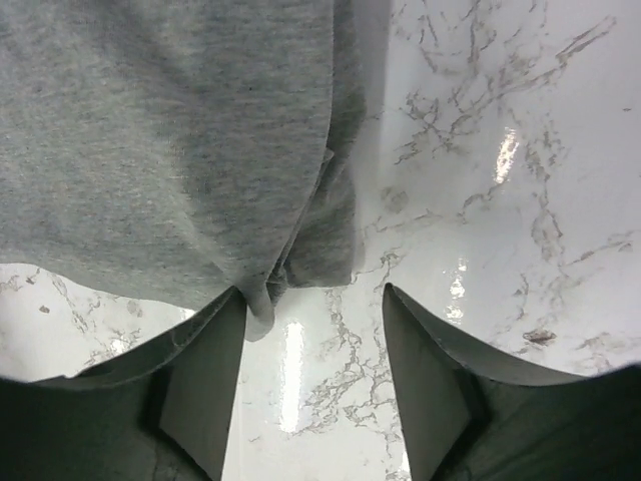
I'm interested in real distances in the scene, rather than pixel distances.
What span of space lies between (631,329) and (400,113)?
139 millimetres

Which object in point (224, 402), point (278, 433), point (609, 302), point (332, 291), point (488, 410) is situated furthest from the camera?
point (278, 433)

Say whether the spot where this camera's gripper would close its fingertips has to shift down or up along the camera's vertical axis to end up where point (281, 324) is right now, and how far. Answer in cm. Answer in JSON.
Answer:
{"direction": "down", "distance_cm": 2.8}

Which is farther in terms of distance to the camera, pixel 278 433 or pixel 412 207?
pixel 278 433

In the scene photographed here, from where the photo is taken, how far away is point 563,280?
6.74 inches

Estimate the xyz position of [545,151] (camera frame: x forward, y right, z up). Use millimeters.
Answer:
(153, 90, 35)

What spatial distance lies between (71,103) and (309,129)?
0.091 metres

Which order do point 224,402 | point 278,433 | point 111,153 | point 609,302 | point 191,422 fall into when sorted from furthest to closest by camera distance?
1. point 278,433
2. point 609,302
3. point 111,153
4. point 224,402
5. point 191,422

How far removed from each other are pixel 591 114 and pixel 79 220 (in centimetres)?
21.1

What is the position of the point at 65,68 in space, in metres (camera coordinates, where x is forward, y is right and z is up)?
(0.140, -0.092, 0.063)

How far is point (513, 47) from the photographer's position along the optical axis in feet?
0.468

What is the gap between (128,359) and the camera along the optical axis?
0.082 meters

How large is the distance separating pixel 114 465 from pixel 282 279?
12.9 centimetres

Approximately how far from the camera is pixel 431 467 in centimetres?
8.8

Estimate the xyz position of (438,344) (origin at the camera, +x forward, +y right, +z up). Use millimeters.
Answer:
(89, 27, -24)

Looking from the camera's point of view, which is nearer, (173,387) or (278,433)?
(173,387)

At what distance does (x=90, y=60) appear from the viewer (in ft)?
0.437

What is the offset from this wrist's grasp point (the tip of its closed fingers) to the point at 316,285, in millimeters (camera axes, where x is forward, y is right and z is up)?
(49, 1, -1)

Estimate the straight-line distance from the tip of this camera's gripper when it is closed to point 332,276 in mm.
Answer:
46

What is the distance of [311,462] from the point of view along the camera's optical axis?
27.7 centimetres

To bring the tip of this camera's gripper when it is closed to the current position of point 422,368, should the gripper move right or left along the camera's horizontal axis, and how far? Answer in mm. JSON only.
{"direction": "right", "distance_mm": 27}

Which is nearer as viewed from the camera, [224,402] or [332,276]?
[224,402]

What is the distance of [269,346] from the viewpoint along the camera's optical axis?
0.242 m

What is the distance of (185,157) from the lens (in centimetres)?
13.6

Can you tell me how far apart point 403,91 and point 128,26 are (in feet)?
0.338

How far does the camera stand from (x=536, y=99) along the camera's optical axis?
14.7 cm

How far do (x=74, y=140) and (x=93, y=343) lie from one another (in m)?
0.201
